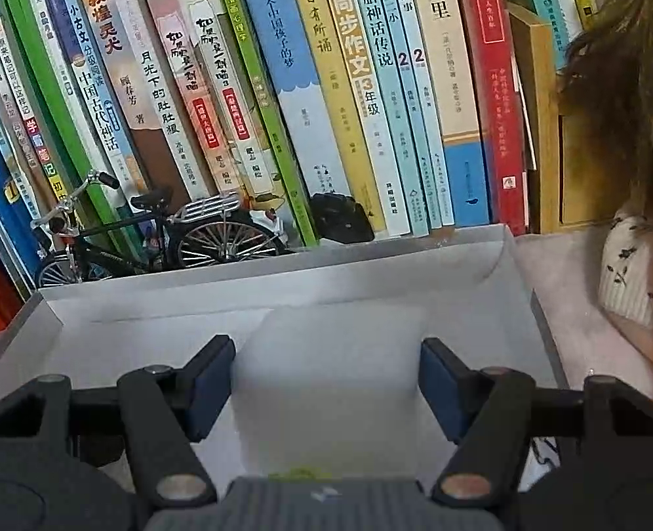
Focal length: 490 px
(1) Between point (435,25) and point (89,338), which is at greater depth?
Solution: point (89,338)
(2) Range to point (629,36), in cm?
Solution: about 15.3 centimetres
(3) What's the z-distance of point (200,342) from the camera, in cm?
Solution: about 25.9 centimetres
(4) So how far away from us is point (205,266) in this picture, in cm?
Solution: about 28.2 centimetres
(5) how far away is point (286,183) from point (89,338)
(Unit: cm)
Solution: about 16.3 centimetres
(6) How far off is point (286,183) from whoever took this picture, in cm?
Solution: about 30.4 centimetres
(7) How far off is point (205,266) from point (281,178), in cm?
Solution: about 7.3 centimetres
